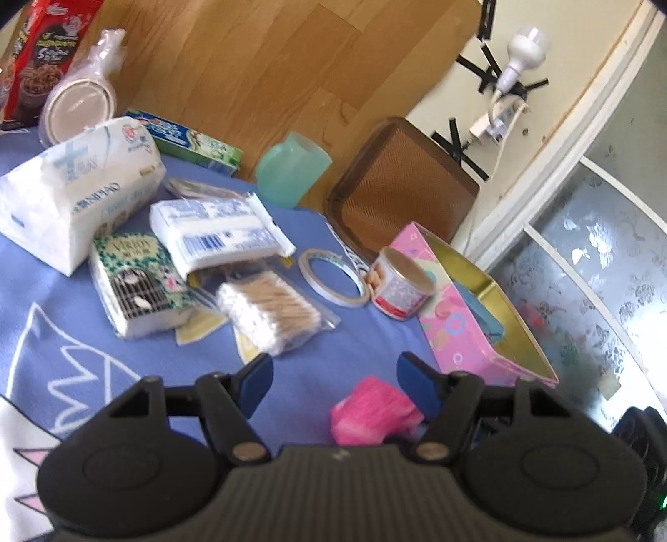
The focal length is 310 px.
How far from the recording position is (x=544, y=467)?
47 millimetres

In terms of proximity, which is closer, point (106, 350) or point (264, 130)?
point (106, 350)

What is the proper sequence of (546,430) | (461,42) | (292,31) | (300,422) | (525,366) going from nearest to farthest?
(546,430)
(300,422)
(292,31)
(461,42)
(525,366)

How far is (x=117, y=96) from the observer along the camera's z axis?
1.032ft

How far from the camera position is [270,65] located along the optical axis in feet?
1.256

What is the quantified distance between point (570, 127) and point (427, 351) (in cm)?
78.2

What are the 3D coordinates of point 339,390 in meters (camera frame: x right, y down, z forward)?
(-0.001, 0.084, 0.235)

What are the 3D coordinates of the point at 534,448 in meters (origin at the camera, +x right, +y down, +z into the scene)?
(0.044, 0.037, 0.053)

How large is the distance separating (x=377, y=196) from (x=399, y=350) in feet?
1.162

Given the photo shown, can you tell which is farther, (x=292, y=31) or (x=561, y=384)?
(x=561, y=384)

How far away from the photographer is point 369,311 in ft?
1.162

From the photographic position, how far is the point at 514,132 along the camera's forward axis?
0.621 metres

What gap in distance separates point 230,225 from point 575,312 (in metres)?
0.758

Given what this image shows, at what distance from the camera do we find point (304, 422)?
19.1 cm

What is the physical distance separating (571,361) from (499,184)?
1.627 ft

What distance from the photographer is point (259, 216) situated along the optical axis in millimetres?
266

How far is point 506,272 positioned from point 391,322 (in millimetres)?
576

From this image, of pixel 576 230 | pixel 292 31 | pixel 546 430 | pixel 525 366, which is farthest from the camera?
pixel 576 230

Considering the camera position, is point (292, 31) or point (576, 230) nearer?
point (292, 31)

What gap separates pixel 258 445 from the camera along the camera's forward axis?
61 mm

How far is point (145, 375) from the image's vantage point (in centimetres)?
14.4

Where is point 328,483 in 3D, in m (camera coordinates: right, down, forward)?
(-0.002, 0.038, 0.050)

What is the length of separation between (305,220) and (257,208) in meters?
0.192
